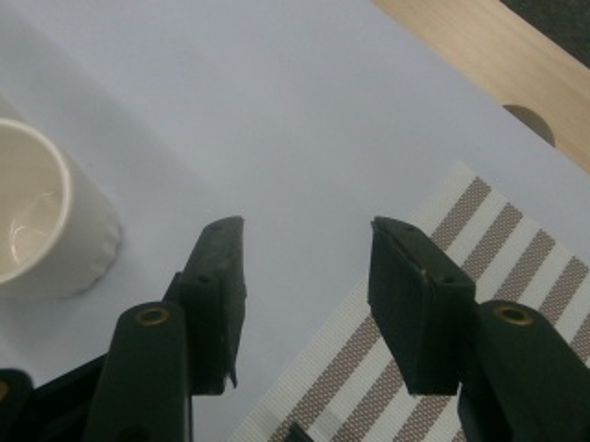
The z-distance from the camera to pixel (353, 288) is 0.210m.
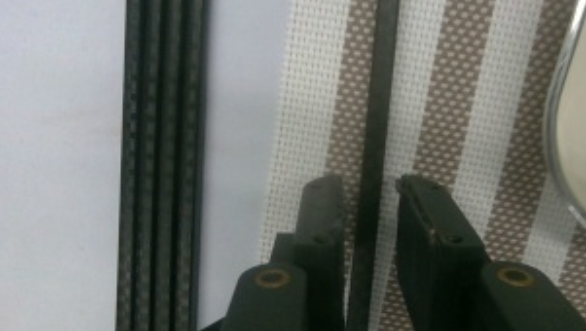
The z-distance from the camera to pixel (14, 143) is 0.124m.
